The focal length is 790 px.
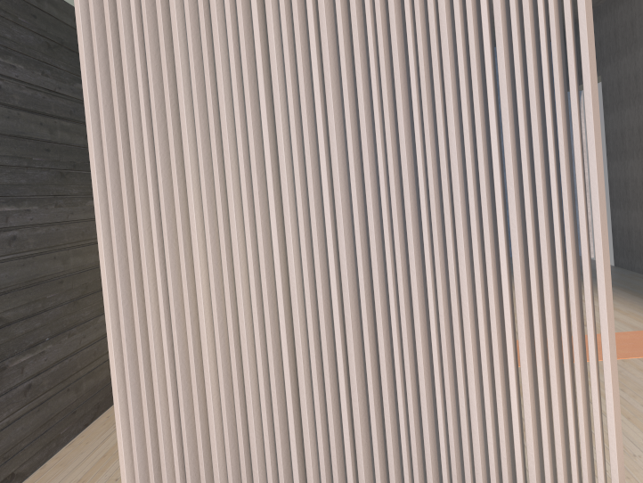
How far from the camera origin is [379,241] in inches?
68.4

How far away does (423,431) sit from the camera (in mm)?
1747

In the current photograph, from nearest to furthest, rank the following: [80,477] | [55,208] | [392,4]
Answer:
[392,4] < [80,477] < [55,208]

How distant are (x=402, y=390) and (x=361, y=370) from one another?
0.34 feet

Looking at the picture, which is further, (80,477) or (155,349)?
(80,477)

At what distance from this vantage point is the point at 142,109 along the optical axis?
68.1 inches

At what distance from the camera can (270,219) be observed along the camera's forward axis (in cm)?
176

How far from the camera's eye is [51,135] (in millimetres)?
3741

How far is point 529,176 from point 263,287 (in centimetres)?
63

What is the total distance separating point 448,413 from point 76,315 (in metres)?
2.60

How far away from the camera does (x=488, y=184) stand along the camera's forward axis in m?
1.72

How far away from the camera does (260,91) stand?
5.62 feet

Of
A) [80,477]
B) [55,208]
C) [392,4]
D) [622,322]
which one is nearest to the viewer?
[392,4]

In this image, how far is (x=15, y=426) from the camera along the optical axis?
10.3ft

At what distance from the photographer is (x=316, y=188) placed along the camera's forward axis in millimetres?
1732

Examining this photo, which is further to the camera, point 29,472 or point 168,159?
point 29,472

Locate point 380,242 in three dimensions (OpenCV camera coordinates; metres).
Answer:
(0.13, 0.00, 1.74)

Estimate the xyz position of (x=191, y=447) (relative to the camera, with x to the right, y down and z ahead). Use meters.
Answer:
(-0.29, 0.46, 1.78)

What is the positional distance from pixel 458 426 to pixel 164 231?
78 centimetres

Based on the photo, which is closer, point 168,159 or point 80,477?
point 168,159

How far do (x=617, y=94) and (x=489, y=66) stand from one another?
22.5 ft

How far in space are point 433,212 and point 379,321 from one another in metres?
0.26

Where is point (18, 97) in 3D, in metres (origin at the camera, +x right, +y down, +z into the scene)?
(-1.31, -0.62, 3.41)
